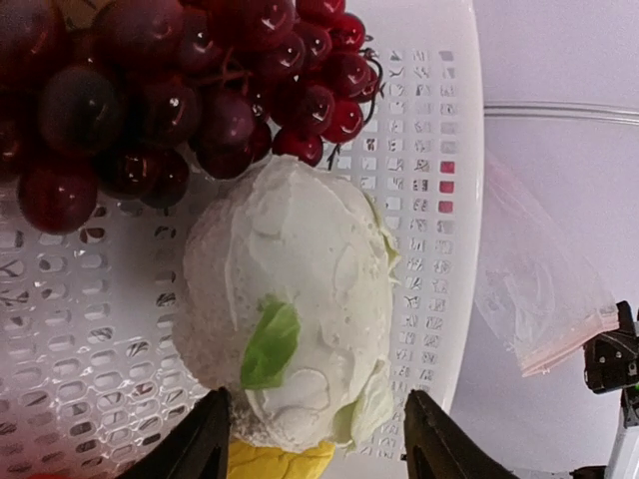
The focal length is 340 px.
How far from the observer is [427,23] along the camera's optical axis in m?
0.152

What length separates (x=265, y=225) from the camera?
0.274 feet

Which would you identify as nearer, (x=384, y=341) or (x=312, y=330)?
(x=312, y=330)

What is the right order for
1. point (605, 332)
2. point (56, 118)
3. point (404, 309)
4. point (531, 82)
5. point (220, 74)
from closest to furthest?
point (56, 118) < point (220, 74) < point (404, 309) < point (605, 332) < point (531, 82)

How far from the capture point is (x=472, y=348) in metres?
0.725

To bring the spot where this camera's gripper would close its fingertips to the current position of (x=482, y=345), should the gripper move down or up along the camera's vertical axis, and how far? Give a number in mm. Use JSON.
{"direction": "down", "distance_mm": 210}

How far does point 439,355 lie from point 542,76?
2.059 ft

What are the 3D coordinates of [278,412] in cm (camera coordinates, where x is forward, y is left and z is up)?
(7.9, 1.0, -4.6)

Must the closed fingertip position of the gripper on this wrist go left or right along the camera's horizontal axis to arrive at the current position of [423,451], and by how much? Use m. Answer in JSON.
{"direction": "right", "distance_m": 0.028}

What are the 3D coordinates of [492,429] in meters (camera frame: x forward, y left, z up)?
(0.677, -0.440, -0.486)

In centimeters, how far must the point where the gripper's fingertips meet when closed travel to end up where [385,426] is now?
12.4

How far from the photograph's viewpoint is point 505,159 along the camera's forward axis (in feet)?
2.269

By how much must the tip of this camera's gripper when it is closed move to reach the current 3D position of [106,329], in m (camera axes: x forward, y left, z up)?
(0.017, 0.081, 0.015)

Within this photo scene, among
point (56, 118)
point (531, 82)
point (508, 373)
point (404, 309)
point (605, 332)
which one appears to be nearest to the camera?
point (56, 118)

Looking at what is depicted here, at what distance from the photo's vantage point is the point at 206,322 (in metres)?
0.090

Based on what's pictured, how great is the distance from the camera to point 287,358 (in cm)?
7.9

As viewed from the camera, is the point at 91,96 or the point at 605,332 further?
the point at 605,332

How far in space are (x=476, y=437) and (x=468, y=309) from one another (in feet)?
2.570

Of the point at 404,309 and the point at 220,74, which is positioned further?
the point at 404,309

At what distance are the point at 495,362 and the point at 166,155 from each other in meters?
0.829

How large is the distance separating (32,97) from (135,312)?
0.312 ft

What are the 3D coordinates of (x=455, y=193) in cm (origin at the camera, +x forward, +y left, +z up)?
(16.5, -7.2, 2.2)

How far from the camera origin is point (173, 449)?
60 mm

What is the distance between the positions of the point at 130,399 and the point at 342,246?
0.113 metres

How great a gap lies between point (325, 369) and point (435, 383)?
0.123 m

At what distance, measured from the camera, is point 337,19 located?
0.371 feet

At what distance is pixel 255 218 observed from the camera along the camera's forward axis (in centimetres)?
8.4
